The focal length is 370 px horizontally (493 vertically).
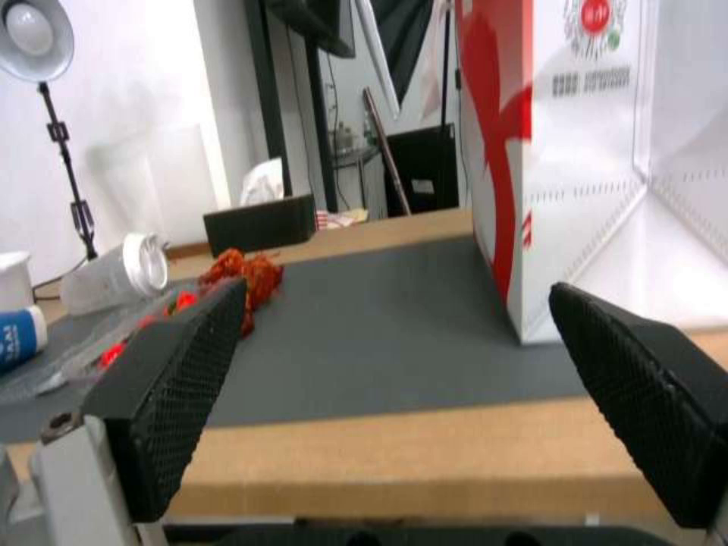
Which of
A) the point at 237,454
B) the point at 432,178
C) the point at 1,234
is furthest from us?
the point at 432,178

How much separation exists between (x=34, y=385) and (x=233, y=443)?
1.005ft

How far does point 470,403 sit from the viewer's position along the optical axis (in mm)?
265

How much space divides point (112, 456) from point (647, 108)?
0.34 meters

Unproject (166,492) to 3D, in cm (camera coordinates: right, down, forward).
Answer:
(-4.2, 3.5, 7.7)

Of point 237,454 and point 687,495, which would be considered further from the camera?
point 237,454

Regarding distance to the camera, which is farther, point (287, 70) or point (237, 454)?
point (287, 70)

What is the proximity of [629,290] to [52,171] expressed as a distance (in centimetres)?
128.7

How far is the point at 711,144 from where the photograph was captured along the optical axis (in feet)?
0.86

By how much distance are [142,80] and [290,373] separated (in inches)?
32.85

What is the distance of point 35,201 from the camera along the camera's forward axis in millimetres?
1021

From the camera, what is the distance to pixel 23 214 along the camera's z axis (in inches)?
40.83

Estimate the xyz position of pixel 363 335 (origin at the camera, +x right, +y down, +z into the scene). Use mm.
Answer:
(-2, 52, 391)

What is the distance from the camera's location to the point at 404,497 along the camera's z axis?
0.712 feet

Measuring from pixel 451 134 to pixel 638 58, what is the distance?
2.49 m

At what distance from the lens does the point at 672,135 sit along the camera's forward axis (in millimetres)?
268

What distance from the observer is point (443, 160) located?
2681mm

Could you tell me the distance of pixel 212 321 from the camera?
0.10 meters

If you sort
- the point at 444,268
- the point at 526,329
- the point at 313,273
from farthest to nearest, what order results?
the point at 313,273 > the point at 444,268 > the point at 526,329

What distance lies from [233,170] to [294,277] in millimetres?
453

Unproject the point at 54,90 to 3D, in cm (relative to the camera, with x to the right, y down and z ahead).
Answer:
(-79.7, -34.6, 93.5)

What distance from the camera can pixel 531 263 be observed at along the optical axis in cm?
29.9

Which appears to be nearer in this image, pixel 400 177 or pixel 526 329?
pixel 526 329
